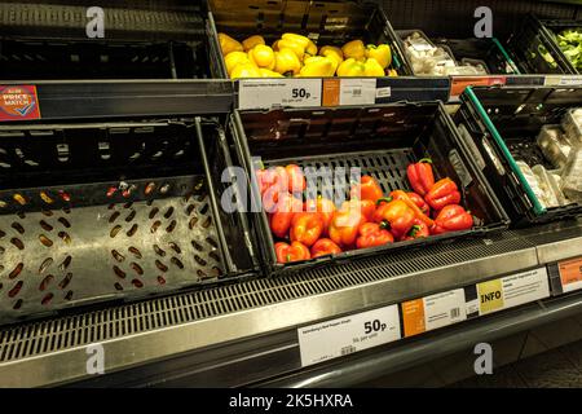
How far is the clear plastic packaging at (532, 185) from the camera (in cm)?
194.1
